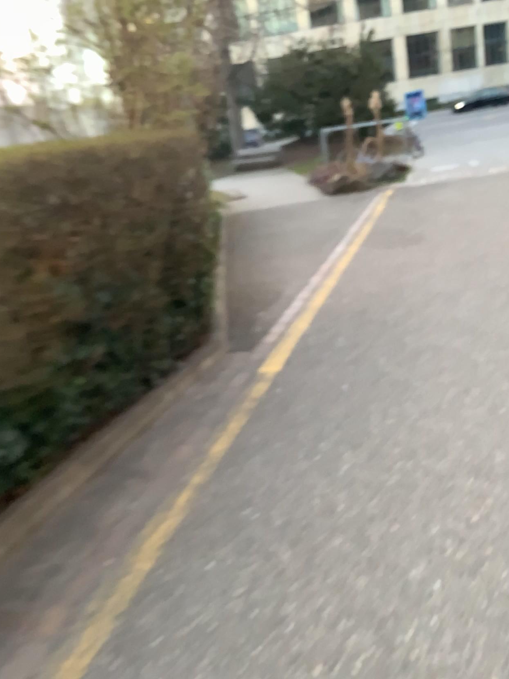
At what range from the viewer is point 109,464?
3207 millimetres

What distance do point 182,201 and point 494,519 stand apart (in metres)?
2.69

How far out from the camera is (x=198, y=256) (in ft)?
14.5

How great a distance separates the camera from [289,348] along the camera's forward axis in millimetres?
4454

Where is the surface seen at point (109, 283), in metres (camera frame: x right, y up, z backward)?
(-0.74, 0.28, -3.38)

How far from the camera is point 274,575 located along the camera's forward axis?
2213 mm

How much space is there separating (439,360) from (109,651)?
8.07ft

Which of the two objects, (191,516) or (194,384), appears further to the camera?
(194,384)

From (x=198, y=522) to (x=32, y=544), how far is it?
2.17 ft

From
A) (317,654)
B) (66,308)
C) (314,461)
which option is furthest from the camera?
(66,308)

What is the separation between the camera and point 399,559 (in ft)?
7.12

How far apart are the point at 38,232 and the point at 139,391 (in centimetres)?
130

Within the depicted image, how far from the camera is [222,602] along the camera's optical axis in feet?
6.98

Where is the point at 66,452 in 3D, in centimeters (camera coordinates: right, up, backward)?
(-89, -53, -317)

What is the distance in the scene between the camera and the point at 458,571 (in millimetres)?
2064

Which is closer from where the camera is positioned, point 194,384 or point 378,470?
point 378,470

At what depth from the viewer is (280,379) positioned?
3.96 metres

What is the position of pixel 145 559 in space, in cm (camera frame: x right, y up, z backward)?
(-39, -80, -243)

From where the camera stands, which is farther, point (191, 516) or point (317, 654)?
point (191, 516)

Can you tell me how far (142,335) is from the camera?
3.76 meters

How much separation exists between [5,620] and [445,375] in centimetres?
241

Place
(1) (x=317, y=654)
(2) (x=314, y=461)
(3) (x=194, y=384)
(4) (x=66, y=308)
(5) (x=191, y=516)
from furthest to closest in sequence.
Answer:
(3) (x=194, y=384)
(4) (x=66, y=308)
(2) (x=314, y=461)
(5) (x=191, y=516)
(1) (x=317, y=654)

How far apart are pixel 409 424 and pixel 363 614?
1.28 meters
